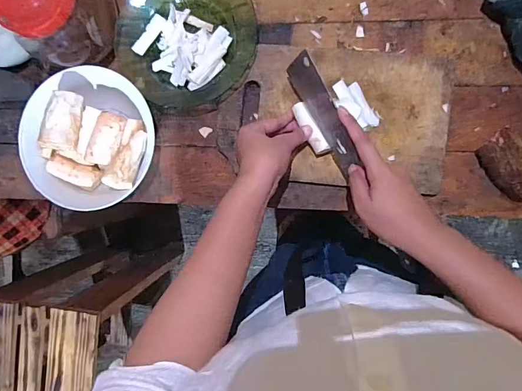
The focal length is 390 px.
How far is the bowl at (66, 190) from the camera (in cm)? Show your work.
Edges: (86, 64), (86, 212)
Actual size ≈ 20.0 cm
Size in the image = 212 − 64 = 148 px
Distance = focal length × actual size ÷ size in the image = 390 × 20.0 ÷ 148 = 52.7 cm
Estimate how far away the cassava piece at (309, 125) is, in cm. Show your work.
Edges: (295, 103), (324, 154)
Actual size ≈ 7.4 cm
Size in the image = √((324 − 295)² + (154 − 103)²) = 59 px
Distance = focal length × actual size ÷ size in the image = 390 × 7.4 ÷ 59 = 48.9 cm
